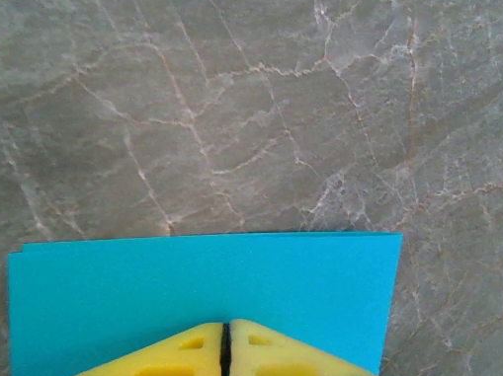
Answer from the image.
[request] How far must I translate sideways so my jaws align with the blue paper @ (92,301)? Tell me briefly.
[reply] The side-to-side move that centers the gripper on the blue paper @ (92,301) is 2.7 centimeters left.
